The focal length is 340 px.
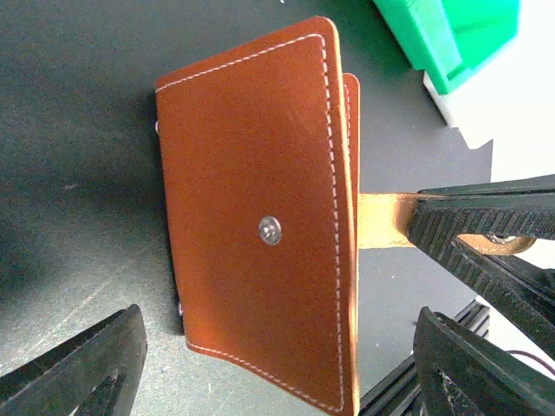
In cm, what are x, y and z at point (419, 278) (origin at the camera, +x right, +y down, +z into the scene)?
(14.9, 7.4, 35.6)

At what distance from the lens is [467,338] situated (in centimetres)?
7.3

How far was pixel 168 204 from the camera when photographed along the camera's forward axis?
5.03 inches

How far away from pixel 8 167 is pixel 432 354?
0.13 metres

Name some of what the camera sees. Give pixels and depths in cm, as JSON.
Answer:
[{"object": "metal snap stud", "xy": [270, 229], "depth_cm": 9.8}, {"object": "thin tan strap", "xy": [382, 221], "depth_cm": 12.0}]

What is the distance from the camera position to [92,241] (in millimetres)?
117

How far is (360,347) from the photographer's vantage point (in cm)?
26.7

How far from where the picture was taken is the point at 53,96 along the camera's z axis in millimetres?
106

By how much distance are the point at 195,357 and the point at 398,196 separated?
0.11 metres

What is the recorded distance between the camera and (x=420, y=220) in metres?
0.12

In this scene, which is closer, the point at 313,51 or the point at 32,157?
the point at 313,51

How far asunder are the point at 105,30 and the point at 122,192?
0.06 meters

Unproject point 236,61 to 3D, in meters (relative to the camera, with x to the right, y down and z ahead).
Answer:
(-0.012, -0.042, 0.097)

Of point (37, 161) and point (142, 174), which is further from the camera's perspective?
point (142, 174)

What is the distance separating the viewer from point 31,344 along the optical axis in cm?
10.5

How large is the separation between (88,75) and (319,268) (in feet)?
0.32

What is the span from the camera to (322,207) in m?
0.09

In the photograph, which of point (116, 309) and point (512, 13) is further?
point (512, 13)
